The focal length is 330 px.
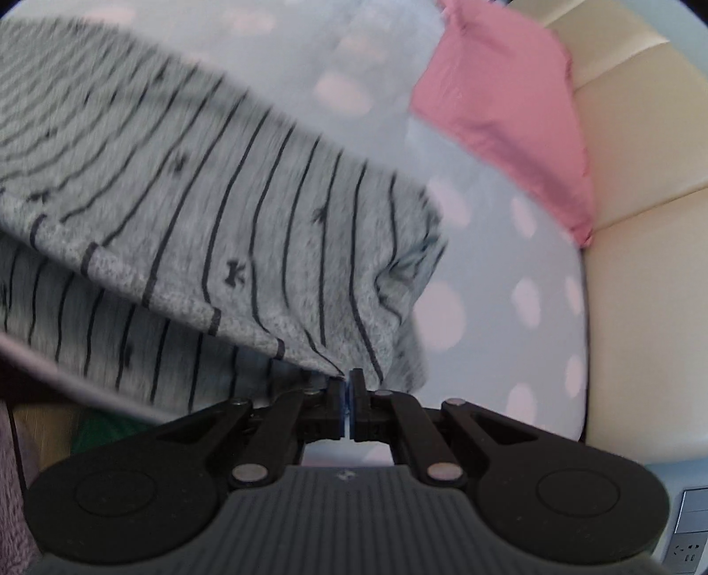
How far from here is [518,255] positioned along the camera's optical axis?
16.80 inches

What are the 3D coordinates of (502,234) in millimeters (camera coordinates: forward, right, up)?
(415, 210, 86)

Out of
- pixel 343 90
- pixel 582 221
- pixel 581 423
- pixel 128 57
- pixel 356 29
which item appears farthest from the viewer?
pixel 582 221

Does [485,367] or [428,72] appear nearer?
[485,367]

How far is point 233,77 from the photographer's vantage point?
0.27m

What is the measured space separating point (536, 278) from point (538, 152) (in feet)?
0.72

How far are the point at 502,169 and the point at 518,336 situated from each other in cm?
26.8

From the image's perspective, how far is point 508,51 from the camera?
483 millimetres

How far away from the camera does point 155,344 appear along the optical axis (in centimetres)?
16.2

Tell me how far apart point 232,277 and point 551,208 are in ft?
1.87

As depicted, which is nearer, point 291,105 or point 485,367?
point 291,105

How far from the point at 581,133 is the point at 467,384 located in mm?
578

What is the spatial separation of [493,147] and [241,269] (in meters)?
0.43

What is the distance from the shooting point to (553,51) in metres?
0.55

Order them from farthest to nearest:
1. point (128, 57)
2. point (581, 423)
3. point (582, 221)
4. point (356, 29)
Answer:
point (582, 221), point (581, 423), point (356, 29), point (128, 57)

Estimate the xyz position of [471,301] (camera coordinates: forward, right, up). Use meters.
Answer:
(0.352, 0.137, -0.004)

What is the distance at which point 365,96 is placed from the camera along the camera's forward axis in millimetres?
353

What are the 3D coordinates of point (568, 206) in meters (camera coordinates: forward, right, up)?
(0.512, 0.418, 0.173)

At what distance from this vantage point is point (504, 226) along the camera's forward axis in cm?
42.5

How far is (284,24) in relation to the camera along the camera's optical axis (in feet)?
1.06

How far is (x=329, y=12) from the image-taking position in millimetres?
378

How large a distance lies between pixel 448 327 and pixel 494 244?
0.503ft

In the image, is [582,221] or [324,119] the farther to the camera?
[582,221]
